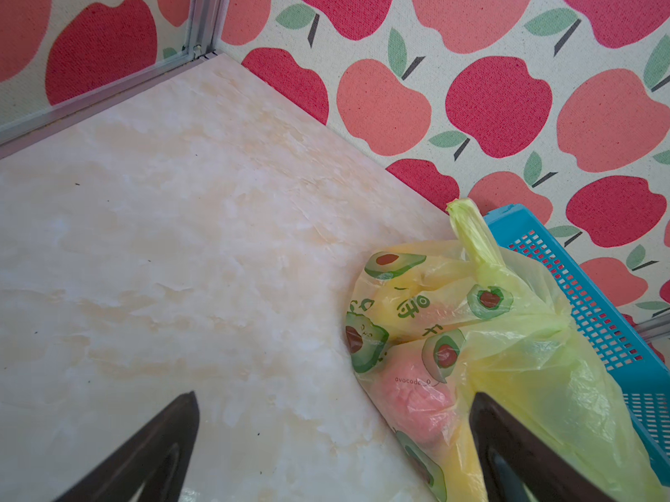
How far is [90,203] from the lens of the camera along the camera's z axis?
232mm

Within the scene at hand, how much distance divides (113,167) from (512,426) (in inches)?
13.21

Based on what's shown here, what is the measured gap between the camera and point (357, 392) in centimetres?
27.0

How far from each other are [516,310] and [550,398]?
2.53 inches

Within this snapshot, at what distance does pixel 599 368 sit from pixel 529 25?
1.522 feet

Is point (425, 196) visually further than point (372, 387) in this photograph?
Yes

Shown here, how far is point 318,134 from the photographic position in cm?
49.7

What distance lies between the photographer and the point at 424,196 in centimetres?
63.0

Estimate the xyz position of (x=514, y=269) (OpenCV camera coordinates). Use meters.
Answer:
(0.178, 0.017, 0.281)

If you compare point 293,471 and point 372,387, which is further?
point 372,387

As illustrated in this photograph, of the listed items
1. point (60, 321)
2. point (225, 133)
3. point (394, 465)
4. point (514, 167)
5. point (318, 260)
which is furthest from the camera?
point (514, 167)

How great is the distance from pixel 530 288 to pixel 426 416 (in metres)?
0.149

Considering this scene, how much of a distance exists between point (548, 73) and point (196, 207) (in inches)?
22.45

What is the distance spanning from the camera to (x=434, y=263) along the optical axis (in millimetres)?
292

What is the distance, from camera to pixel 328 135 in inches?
20.19

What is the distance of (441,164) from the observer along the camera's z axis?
579 millimetres

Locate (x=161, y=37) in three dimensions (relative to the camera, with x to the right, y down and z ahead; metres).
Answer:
(-0.265, -0.306, 0.423)

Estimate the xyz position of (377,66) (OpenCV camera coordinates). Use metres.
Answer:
(0.074, -0.304, 0.489)

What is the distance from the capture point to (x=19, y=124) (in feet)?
0.935

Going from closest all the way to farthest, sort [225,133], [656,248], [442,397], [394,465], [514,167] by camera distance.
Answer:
[442,397]
[394,465]
[225,133]
[514,167]
[656,248]

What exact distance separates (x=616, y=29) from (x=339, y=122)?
438 millimetres

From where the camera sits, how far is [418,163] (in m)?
0.587

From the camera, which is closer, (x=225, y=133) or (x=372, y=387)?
(x=372, y=387)
